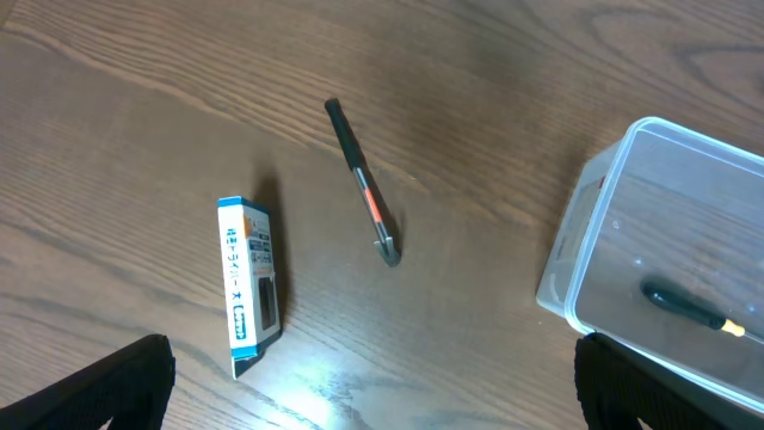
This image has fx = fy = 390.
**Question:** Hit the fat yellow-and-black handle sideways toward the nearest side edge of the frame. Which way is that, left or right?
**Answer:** right

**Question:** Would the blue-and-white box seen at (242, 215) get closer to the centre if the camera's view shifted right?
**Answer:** no

